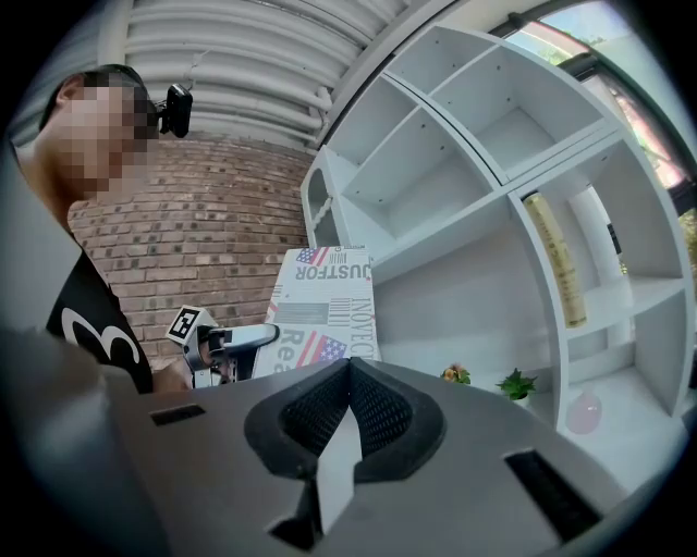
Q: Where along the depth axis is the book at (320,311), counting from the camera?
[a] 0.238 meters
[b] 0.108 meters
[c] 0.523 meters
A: a
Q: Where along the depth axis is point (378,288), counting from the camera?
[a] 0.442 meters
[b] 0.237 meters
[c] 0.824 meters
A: c
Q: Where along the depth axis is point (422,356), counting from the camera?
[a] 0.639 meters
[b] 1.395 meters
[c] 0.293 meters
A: a
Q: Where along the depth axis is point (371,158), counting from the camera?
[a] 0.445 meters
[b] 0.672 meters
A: a
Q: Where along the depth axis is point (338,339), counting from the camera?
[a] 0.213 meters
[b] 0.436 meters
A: a
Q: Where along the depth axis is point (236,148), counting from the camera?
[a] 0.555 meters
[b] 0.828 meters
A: b
